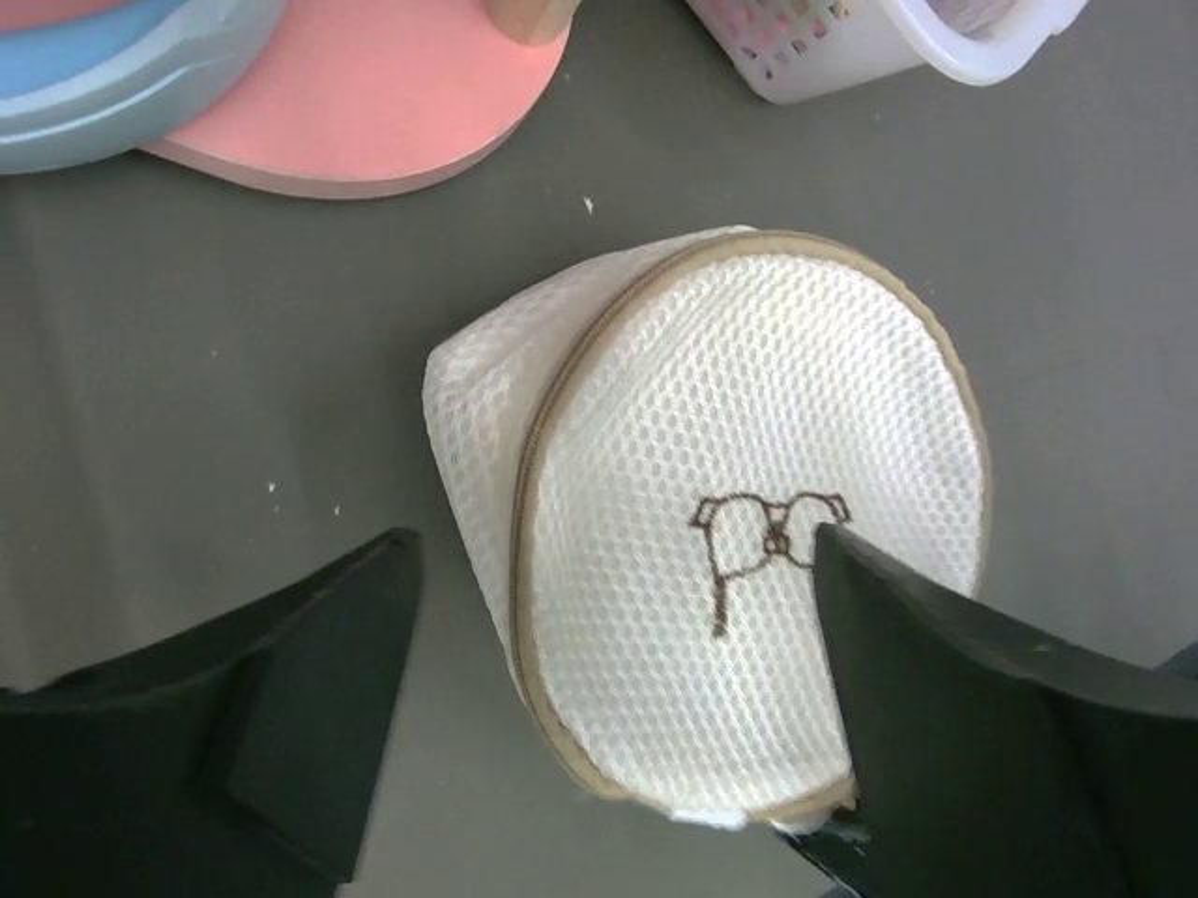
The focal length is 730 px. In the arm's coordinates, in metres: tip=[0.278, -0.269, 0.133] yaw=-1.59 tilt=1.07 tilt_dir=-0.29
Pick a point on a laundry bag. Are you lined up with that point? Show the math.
Laundry bag: at (629, 597)
Going straight down, the gripper lands at: (566, 544)
Error right in the image ≈ 0.017 m
Error up in the image ≈ -0.013 m
Image right, in the arm's axes = (cos(yaw), sin(yaw)) = (cos(-1.59), sin(-1.59)) = (-0.019, -1.000)
Image up, in the arm's axes = (-sin(yaw), cos(yaw)) = (1.000, -0.019)
Move = error right × image right + error up × image up = 0.017 × (-0.019, -1.000) + (-0.013) × (1.000, -0.019) = (-0.013, -0.017) m
Goal = tip + move = (0.278, -0.269) + (-0.013, -0.017) = (0.265, -0.286) m
Distance to move = √((-0.013)² + (-0.017)²) = 0.021 m
Lined up (within 0.02 m)? 0.021 ≥ 0.02, so no
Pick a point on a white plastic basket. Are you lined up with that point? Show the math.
White plastic basket: at (796, 51)
Going straight down, the gripper lands at: (566, 544)
Error right in the image ≈ 0.107 m
Error up in the image ≈ 0.188 m
Image right, in the arm's axes = (cos(yaw), sin(yaw)) = (cos(-1.59), sin(-1.59)) = (-0.019, -1.000)
Image up, in the arm's axes = (-sin(yaw), cos(yaw)) = (1.000, -0.019)
Move = error right × image right + error up × image up = 0.107 × (-0.019, -1.000) + 0.188 × (1.000, -0.019) = (0.186, -0.111) m
Goal = tip + move = (0.278, -0.269) + (0.186, -0.111) = (0.464, -0.380) m
Distance to move = √(0.186² + (-0.111)²) = 0.217 m
Lined up (within 0.02 m)? 0.217 ≥ 0.02, so no
